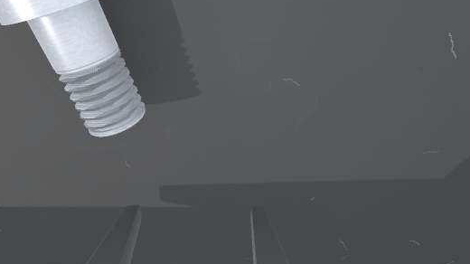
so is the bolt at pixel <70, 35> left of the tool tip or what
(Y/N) Y.
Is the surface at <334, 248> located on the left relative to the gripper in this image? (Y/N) N.
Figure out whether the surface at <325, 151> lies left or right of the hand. right
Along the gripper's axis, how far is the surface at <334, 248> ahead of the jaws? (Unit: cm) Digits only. 1.0
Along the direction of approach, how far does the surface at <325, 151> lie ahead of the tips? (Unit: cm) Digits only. 1.2
